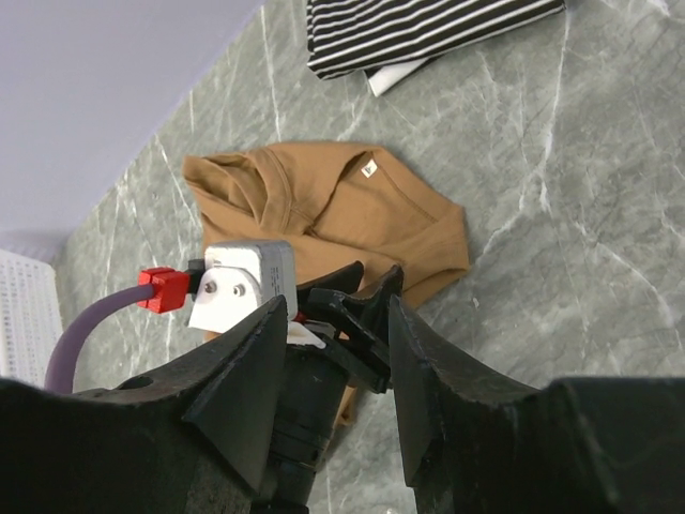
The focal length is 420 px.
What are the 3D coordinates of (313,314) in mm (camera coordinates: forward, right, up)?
(248, -22, -35)

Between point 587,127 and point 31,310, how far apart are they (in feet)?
2.65

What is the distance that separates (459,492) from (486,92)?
1.089ft

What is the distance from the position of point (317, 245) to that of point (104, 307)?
0.25m

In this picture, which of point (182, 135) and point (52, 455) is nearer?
point (52, 455)

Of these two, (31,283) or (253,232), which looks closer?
(253,232)

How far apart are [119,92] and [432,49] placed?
42.0 centimetres

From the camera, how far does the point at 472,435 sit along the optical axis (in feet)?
0.16

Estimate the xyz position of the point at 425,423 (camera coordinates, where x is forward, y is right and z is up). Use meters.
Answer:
(0.073, 0.013, -0.029)

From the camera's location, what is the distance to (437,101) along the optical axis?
1.175 ft

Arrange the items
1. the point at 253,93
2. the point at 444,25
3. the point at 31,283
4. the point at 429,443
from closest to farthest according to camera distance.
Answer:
the point at 429,443 → the point at 444,25 → the point at 253,93 → the point at 31,283

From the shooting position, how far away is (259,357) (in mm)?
107

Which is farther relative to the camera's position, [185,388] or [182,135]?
[182,135]

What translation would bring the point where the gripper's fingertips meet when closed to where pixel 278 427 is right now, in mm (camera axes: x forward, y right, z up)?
(85, -35, -78)

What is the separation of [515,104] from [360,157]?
141 mm

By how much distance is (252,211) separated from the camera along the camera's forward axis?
465 millimetres

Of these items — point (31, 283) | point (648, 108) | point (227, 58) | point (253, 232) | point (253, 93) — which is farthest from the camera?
point (31, 283)

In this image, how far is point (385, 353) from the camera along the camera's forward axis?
0.906 feet

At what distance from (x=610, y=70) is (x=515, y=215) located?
116 mm

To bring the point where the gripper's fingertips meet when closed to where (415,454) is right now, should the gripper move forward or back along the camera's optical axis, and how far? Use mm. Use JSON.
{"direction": "back", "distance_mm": 65}

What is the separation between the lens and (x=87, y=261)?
70.0 cm

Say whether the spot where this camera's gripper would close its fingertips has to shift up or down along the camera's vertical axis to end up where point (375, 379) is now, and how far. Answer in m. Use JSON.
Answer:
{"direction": "down", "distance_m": 0.064}

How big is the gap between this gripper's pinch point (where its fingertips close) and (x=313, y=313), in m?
0.10

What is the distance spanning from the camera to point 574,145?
0.29m

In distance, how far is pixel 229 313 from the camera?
0.20 m

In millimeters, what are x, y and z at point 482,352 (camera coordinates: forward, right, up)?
(320, 100, -74)

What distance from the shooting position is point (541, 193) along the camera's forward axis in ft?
1.00
